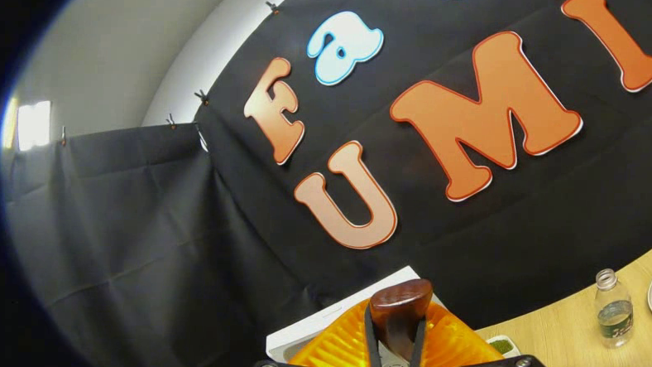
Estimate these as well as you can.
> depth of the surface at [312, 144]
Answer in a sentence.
Its depth is about 30.2 inches.
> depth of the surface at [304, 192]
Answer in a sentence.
Its depth is about 32.8 inches.
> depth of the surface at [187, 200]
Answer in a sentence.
Its depth is about 35.7 inches.
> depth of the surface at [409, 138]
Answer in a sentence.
Its depth is about 23.0 inches.
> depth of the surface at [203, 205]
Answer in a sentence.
Its depth is about 36.8 inches.
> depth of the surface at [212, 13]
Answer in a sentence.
Its depth is about 42.7 inches.
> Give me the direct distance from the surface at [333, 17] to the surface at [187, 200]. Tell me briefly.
Roughly 33.4 inches in a straight line.
